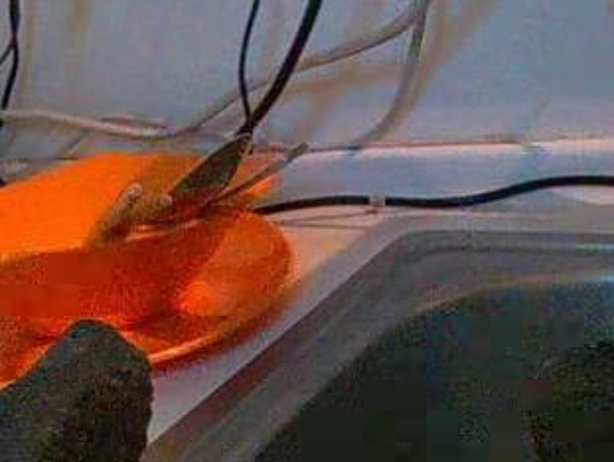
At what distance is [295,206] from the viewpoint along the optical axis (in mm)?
530

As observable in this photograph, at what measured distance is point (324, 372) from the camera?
0.320 meters

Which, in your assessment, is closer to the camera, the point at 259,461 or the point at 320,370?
the point at 259,461

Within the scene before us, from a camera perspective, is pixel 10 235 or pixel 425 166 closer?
pixel 10 235

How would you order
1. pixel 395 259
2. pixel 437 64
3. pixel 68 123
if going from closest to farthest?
1. pixel 395 259
2. pixel 437 64
3. pixel 68 123

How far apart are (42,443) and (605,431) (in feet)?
0.199

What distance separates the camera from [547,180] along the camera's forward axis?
0.463 metres

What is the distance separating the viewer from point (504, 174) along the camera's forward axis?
476 mm

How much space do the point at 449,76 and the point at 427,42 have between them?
0.023 m

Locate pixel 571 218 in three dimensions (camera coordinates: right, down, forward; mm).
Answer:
(144, -6, 437)

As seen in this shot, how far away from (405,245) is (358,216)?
0.067 meters

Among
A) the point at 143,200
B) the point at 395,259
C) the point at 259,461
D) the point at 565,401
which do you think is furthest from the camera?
the point at 395,259

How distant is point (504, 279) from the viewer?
15.14 inches

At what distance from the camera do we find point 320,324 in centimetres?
36.0

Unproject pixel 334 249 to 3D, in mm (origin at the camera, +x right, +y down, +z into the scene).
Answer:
(15, 11, 449)

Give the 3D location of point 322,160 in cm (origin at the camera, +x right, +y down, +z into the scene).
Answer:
(1.0, -4.5, 52.8)

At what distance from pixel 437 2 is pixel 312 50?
0.269ft

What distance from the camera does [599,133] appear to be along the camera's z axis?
0.453m

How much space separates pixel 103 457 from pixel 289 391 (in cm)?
22.7

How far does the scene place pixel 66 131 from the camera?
0.631 meters

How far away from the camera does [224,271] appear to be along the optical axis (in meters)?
0.414

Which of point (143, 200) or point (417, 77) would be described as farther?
point (417, 77)

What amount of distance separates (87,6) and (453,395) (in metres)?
0.396
